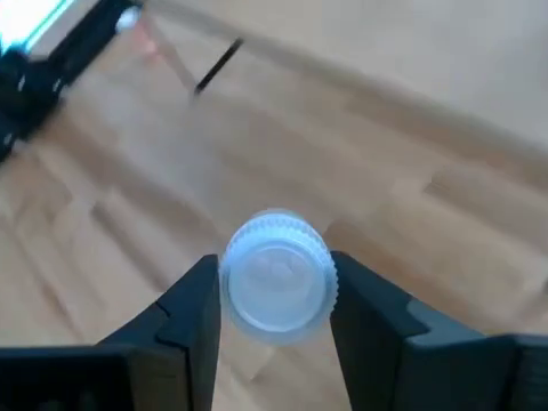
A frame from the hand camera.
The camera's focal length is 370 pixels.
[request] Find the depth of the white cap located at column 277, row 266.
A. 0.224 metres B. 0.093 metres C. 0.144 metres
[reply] B. 0.093 metres
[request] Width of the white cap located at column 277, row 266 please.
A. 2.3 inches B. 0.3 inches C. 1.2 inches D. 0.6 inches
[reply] C. 1.2 inches
